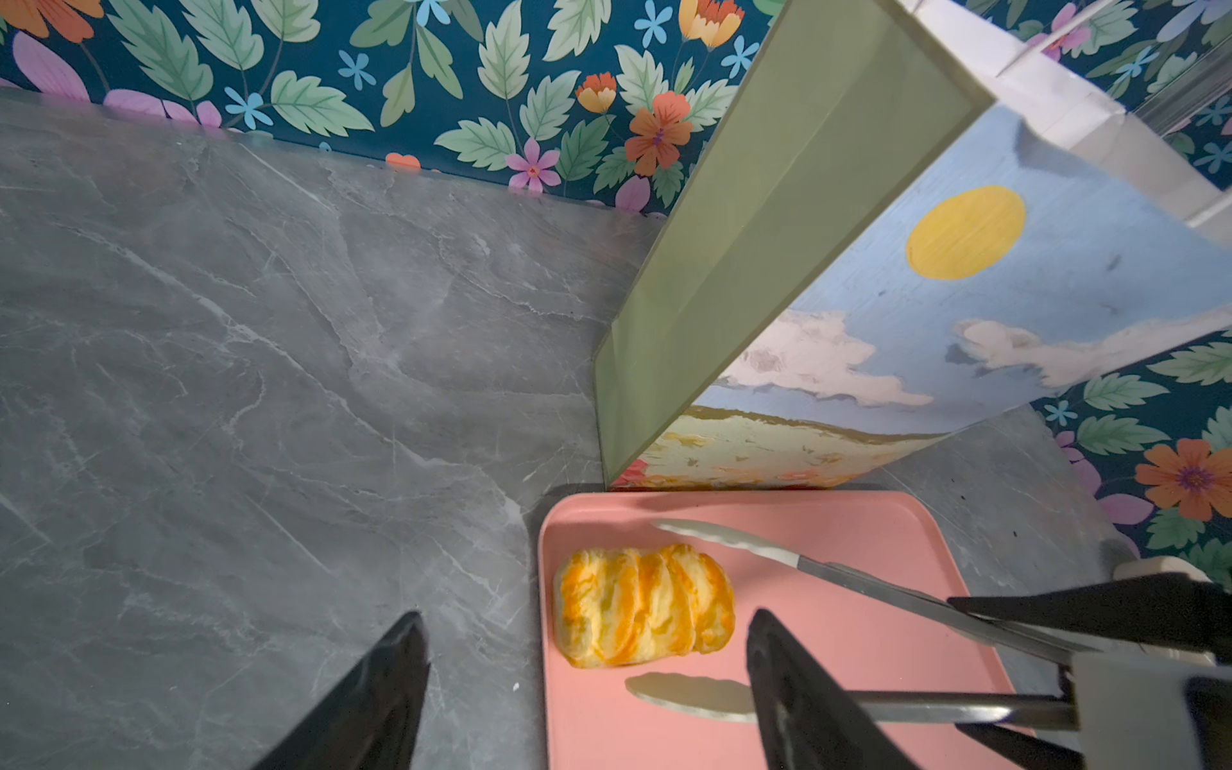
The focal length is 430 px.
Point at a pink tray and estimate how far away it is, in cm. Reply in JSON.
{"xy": [879, 648], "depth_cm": 32.9}
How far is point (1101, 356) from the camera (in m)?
0.188
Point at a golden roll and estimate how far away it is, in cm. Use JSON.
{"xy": [643, 605], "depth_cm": 24.6}
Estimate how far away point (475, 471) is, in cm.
29.6
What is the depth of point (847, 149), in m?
0.146
